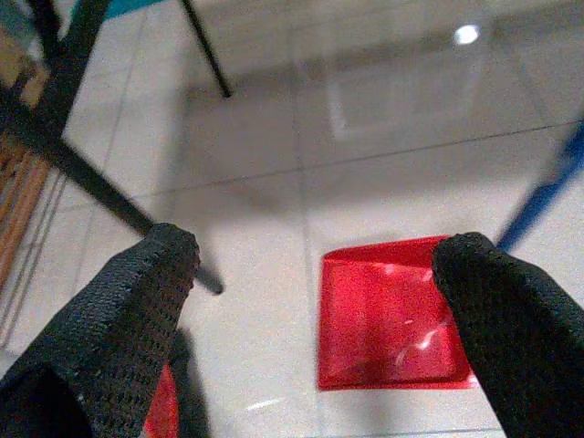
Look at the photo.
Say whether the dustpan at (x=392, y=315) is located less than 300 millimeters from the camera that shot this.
no
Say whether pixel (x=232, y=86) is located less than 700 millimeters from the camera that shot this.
no
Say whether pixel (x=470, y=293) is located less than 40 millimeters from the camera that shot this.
no
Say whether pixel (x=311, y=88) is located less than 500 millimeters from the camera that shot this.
no
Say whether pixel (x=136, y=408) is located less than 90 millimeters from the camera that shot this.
yes
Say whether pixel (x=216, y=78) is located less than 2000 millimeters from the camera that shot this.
yes
